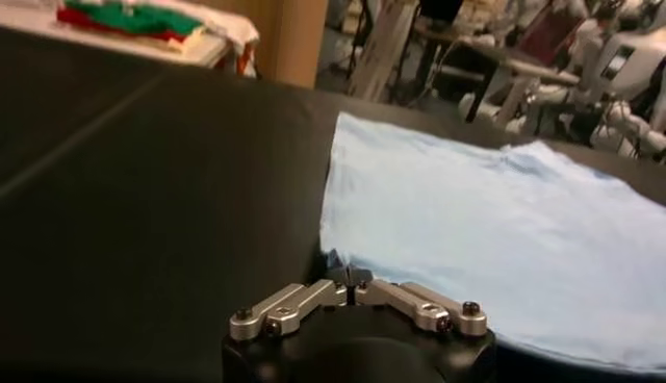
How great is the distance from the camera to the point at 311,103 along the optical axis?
61.7cm

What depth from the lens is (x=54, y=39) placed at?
24.05 inches

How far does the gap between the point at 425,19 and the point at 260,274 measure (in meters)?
2.78

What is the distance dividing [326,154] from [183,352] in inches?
12.38

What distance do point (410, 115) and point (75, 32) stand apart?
674 millimetres

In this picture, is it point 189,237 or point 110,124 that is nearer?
point 189,237

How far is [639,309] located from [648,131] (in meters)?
1.71

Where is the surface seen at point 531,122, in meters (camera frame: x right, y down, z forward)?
(2.073, -0.735, 3.559)

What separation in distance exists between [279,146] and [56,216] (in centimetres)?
25.9

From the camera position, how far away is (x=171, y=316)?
244 millimetres

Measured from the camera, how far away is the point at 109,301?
244mm

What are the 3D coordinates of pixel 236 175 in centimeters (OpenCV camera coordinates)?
(-11.3, -2.0, 39.9)

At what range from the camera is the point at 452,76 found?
379.5 cm

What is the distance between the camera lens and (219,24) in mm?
957

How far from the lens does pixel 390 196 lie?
0.43 meters

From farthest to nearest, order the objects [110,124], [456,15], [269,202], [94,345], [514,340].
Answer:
[456,15] > [110,124] > [269,202] > [514,340] > [94,345]

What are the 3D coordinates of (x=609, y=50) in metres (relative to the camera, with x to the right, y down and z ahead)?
(1.432, -0.736, 1.757)

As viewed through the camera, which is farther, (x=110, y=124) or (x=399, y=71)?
(x=399, y=71)

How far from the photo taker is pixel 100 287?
0.823ft

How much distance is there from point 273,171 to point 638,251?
19.03 inches

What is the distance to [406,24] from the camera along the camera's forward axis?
2281mm

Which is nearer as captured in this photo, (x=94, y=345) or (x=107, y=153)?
(x=94, y=345)

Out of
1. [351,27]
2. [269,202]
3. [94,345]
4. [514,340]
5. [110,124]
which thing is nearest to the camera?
[94,345]
